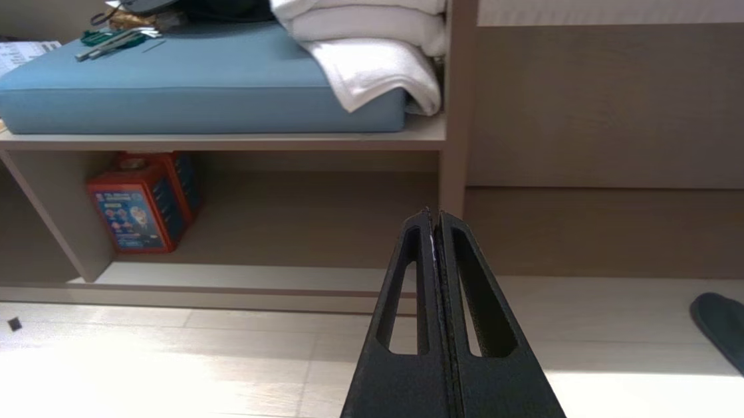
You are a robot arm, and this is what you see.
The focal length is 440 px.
Planning a pinch grasp on the red box at (x=132, y=195): how wide is it (inches)? Number only. 6.3
